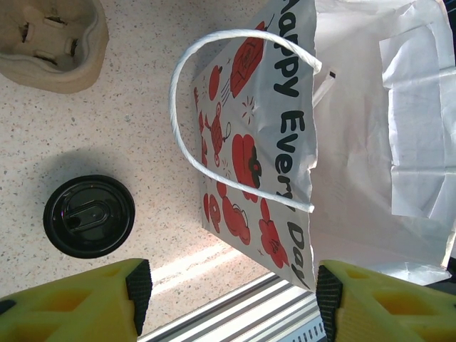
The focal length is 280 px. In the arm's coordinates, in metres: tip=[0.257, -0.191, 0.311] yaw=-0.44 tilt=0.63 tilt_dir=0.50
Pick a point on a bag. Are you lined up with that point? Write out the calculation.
Bag: pixel (257, 94)
Spot straight below the gripper: (144, 201)
Gap right in the image ~ 0.055 m
Gap up in the image ~ 0.090 m
Image right, in the arm's axes = (cos(yaw), sin(yaw)) = (cos(-0.44), sin(-0.44)) = (0.905, -0.426)
Image up, in the arm's axes = (-sin(yaw), cos(yaw)) = (0.426, 0.905)
Move = gap right * image right + gap up * image up = 0.055 * (0.905, -0.426) + 0.090 * (0.426, 0.905) = (0.088, 0.058) m
Target = tip + move = (0.257, -0.191) + (0.088, 0.058) = (0.345, -0.133) m
Distance to move = sqrt(0.088**2 + 0.058**2) = 0.105 m
Lined up (within 0.02 m)? 0.105 >= 0.02, so no
